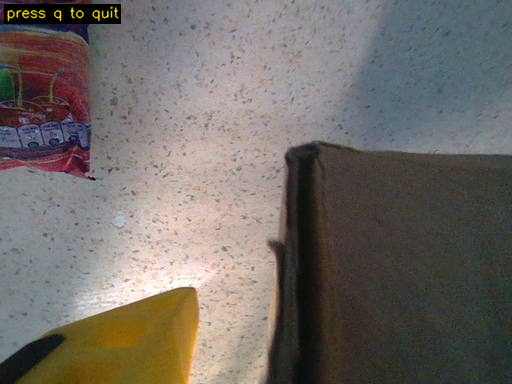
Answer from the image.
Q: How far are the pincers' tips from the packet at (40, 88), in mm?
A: approximately 131mm
